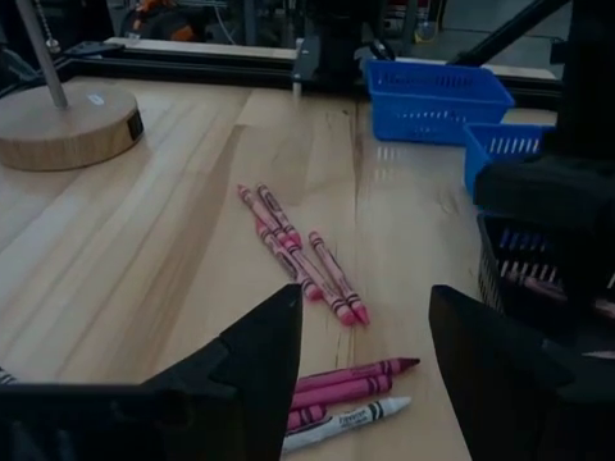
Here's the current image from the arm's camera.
how far is the maroon crayon @ [356, 389] in front of gripper along the direction its pointing
Give it in m. Answer: approximately 0.085 metres
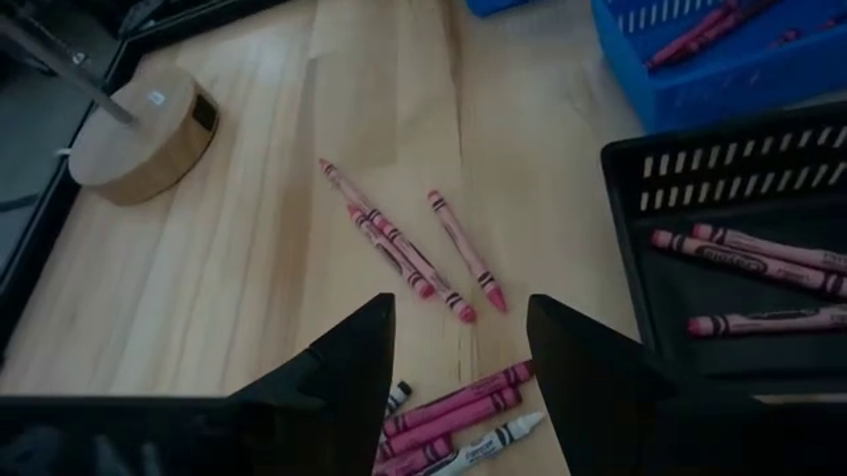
how far is the black tray @ [784, 146] in front of gripper along the direction its pointing
Give it in m. Answer: approximately 0.095 metres
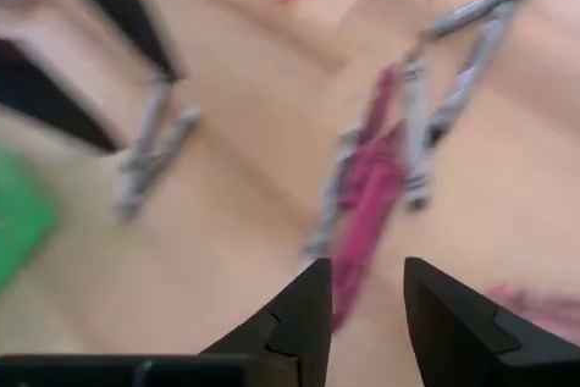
how far is the grey crayon @ [476, 10] in front of gripper along the direction its pointing
Give it in m. Answer: approximately 0.142 metres
